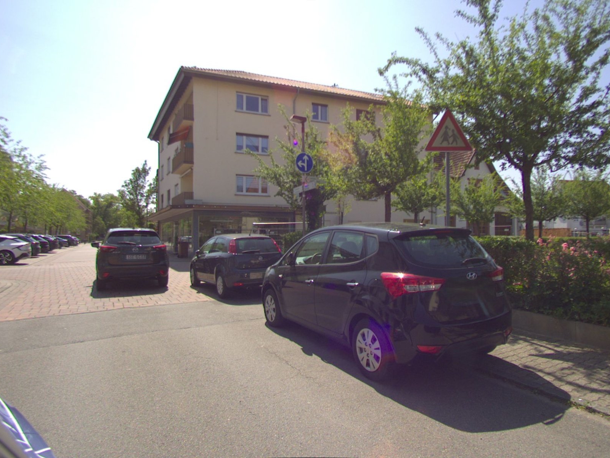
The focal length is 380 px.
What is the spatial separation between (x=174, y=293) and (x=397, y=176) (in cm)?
663

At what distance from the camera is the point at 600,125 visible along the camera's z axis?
558 cm

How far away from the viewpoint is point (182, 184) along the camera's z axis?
2942 centimetres

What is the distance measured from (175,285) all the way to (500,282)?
1033 centimetres

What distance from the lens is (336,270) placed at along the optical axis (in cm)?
461

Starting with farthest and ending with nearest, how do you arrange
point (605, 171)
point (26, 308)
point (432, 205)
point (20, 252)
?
point (20, 252) → point (432, 205) → point (26, 308) → point (605, 171)

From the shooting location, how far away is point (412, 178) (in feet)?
29.8

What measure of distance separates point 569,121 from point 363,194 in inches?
176

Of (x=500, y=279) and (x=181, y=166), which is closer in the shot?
(x=500, y=279)

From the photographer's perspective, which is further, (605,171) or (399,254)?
(605,171)

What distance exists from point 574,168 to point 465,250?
2.94 meters

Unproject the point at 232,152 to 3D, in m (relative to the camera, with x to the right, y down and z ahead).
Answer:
(-4.99, -5.11, 26.22)

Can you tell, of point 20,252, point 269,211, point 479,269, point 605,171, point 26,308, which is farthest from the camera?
point 269,211

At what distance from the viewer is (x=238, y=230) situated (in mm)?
33747

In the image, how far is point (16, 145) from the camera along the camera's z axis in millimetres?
35096

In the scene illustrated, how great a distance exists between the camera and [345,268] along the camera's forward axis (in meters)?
4.43

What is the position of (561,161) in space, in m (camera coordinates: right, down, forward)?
(4.03, -1.03, 5.89)

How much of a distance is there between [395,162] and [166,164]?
3104 centimetres

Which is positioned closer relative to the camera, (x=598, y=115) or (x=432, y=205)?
(x=598, y=115)

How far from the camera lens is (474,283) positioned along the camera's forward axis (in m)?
3.75

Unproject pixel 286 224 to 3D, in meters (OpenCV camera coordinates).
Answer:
(-1.55, -0.33, 32.27)

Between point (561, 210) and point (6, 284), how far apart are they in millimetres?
25042

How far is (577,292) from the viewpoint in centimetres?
512
